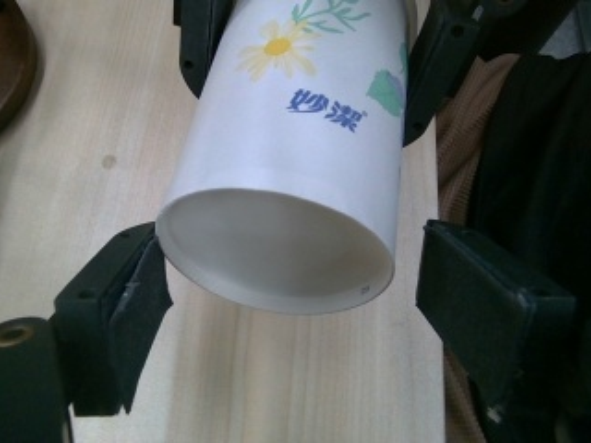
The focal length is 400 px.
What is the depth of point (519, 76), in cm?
28.2
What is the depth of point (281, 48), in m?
0.085
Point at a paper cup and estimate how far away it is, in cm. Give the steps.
Location: (277, 216)
Edge pixels: (185, 146), (400, 160)
Apparent span = √((400 − 185)² + (160 − 146)²) = 215 px
Real span ≈ 4.6 cm
Depth = focal length × real span ÷ apparent span = 400 × 4.6 ÷ 215 = 8.6 cm
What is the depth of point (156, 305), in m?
0.091
